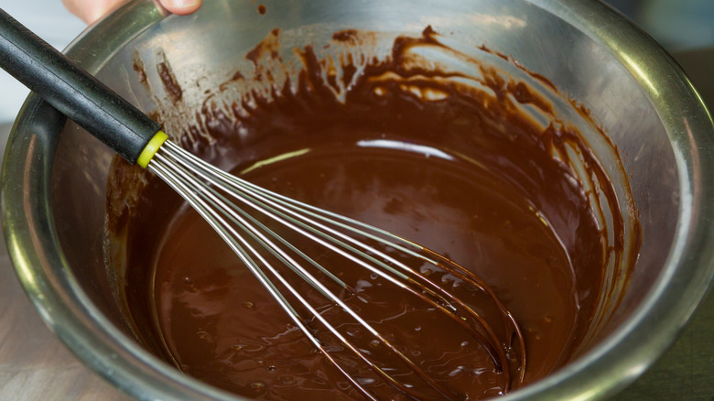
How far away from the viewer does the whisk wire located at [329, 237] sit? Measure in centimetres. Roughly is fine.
33
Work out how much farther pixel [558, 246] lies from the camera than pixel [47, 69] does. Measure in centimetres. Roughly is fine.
7
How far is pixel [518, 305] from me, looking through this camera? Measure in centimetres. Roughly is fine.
35
